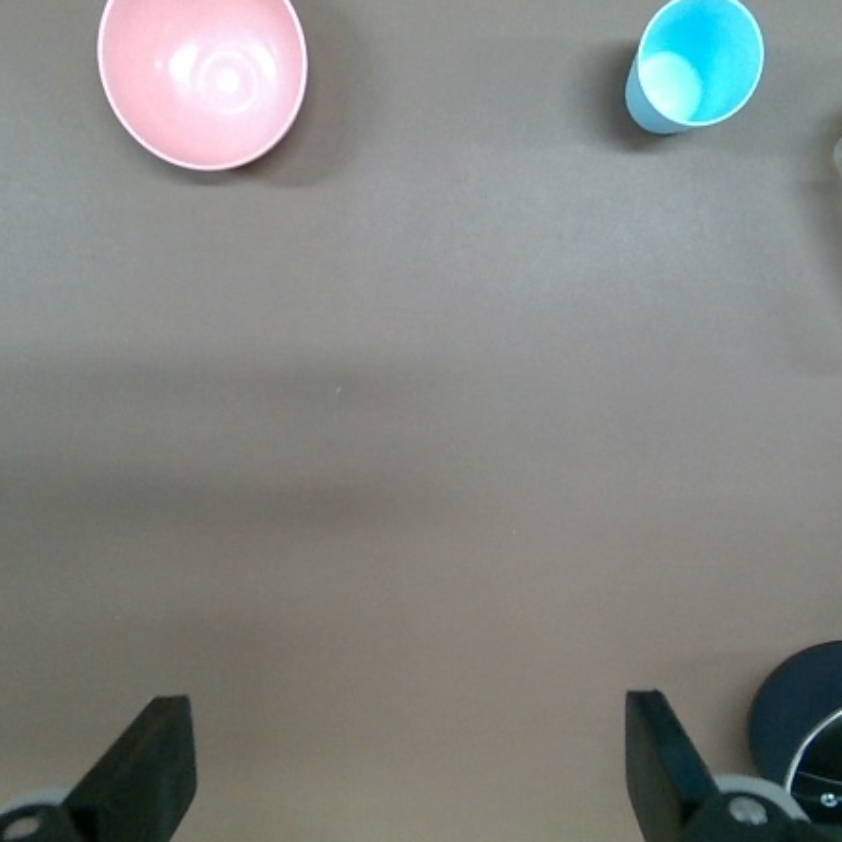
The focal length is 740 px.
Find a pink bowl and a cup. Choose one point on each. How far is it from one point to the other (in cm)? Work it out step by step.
Pink bowl: at (200, 52), depth ≈ 50.1 cm
Cup: at (698, 61), depth ≈ 49.8 cm
Difference in the image plane ≈ 34.1 cm
Depth difference = 50.1 - 49.8 = 0.3 cm
Straight-line distance = √(difference in the image plane² + depth difference²) = √(34.1² + 0.3²) = 34.1 cm
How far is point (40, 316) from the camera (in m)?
0.553
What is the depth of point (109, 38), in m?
0.468
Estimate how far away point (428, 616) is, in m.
0.602
